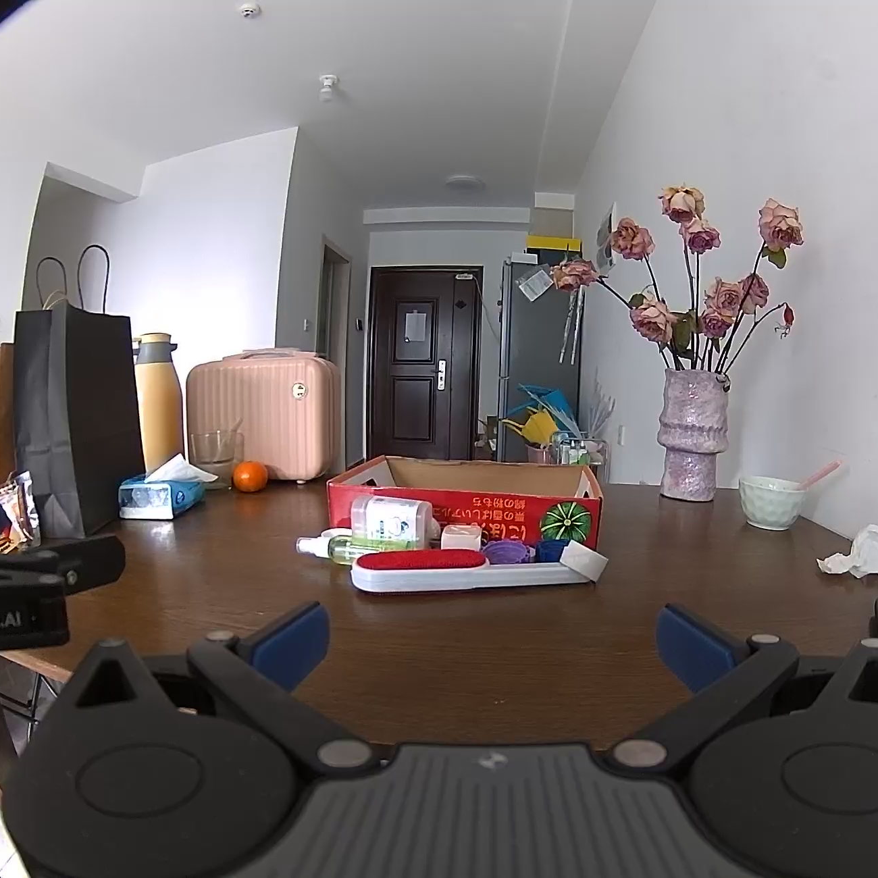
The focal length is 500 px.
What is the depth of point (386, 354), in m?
5.047
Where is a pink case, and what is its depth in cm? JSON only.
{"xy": [284, 394], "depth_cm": 84.9}
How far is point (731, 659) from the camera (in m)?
0.090
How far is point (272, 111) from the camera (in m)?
2.253
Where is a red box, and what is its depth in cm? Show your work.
Location: (517, 501)
Endpoints: (327, 494), (600, 508)
Apparent size = √((600 - 327)² + (508 - 494)²) = 273 px
Actual size ≈ 32.7 cm
Depth = focal length · actual size / apparent size = 500 · 32.7 / 273 = 59.9 cm
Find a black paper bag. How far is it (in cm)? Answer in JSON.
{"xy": [74, 382], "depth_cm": 48.6}
